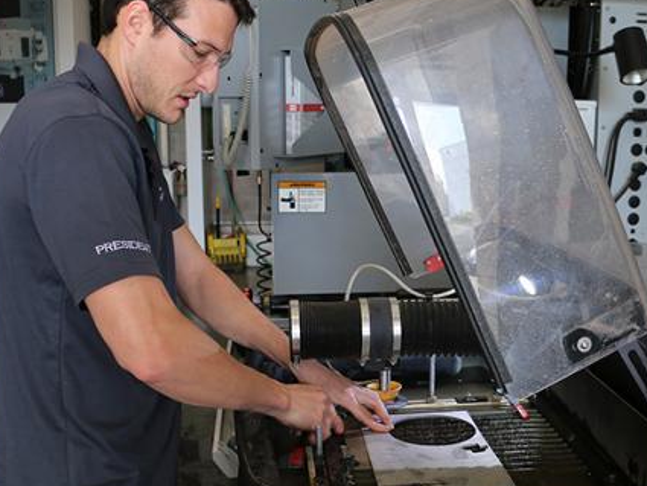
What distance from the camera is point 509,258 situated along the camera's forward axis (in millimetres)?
757

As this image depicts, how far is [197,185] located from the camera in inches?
191

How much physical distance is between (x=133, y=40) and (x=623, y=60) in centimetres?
133

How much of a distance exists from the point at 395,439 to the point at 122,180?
19.6 inches

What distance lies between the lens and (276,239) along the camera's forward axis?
225 centimetres

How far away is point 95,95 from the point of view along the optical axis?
3.27 feet

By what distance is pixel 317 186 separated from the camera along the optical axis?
2.22 metres

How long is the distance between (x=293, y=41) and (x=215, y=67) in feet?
3.75

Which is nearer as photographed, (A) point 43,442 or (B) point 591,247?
(B) point 591,247

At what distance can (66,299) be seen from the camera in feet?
3.21

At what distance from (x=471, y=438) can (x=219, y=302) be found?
48 cm

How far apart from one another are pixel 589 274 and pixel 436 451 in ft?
1.22

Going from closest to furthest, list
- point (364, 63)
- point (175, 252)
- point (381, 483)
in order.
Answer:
point (364, 63) < point (381, 483) < point (175, 252)

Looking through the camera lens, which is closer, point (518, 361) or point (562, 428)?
point (518, 361)

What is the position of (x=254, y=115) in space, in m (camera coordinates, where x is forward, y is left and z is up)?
(2.24, 0.19, 0.36)

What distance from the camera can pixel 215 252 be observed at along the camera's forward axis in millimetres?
5171

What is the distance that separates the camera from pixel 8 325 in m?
1.02

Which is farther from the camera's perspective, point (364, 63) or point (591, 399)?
point (591, 399)

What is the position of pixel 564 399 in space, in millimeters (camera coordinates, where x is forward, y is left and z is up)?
(1122, -348, -227)

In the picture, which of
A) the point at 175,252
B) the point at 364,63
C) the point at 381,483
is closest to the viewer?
the point at 364,63

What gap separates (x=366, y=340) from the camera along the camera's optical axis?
0.98m

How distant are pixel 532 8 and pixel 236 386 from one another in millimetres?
545

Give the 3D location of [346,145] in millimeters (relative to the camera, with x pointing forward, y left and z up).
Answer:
(1054, -31, 130)
